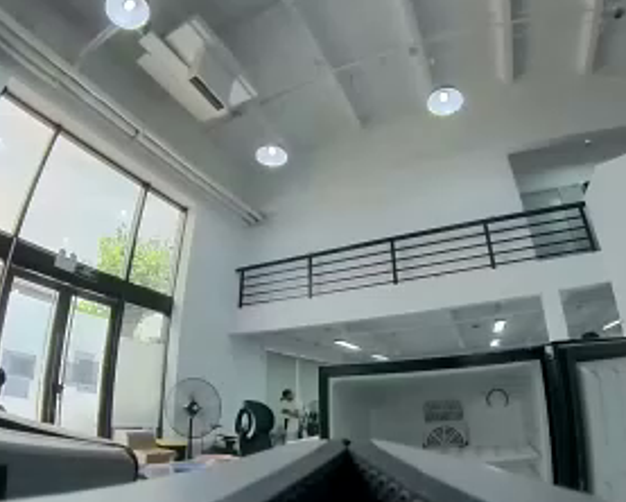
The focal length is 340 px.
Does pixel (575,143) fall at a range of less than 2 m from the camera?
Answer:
no
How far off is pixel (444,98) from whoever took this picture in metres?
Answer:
approximately 4.41 m
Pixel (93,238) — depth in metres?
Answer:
approximately 4.48 m
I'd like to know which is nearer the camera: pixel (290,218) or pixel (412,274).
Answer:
pixel (412,274)
